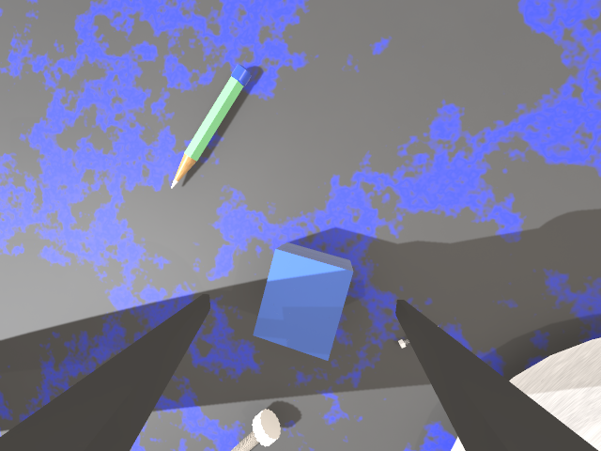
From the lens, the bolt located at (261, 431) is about 0.168 m away.
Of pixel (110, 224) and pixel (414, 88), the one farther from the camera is pixel (110, 224).
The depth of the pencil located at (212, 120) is 0.172 m.
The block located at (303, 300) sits 0.144 m from the camera.
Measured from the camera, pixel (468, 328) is 0.165 m away.
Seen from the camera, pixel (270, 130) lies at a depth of 0.178 m.
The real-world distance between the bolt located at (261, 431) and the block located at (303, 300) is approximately 0.100 m.
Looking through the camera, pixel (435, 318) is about 0.168 m away.
